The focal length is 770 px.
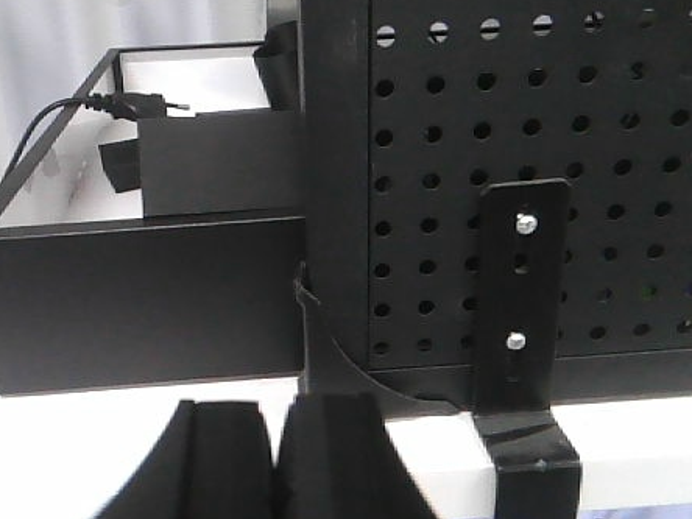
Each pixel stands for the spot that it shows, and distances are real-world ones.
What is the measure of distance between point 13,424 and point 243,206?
0.411 ft

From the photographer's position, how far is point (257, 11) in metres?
0.930

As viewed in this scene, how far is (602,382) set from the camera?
11.95 inches

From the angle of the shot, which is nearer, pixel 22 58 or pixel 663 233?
pixel 663 233

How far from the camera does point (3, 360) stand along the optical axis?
301 mm

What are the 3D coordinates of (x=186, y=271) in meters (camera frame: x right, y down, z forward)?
(-0.062, 0.005, 0.295)

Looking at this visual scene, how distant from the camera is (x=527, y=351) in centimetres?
28.8

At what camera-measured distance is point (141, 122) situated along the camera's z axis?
0.297 metres

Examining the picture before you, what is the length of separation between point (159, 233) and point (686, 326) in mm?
197

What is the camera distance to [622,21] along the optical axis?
0.244 meters

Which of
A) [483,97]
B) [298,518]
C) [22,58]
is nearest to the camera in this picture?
[298,518]

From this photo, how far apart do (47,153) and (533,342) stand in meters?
0.261

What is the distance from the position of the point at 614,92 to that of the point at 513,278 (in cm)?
6.8

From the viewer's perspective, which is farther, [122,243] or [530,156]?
[122,243]

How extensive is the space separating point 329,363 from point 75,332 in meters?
0.103

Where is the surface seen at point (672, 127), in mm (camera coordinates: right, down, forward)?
(104, -43, 261)

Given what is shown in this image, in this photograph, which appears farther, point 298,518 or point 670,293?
point 670,293

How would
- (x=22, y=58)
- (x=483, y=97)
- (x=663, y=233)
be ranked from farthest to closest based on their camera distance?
(x=22, y=58) → (x=663, y=233) → (x=483, y=97)

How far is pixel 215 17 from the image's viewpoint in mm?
935

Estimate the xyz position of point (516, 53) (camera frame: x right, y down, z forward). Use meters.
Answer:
(0.052, -0.063, 0.243)

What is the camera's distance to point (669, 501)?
0.961 ft

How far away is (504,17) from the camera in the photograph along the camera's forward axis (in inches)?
9.38

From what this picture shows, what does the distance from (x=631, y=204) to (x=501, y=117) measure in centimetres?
5.7
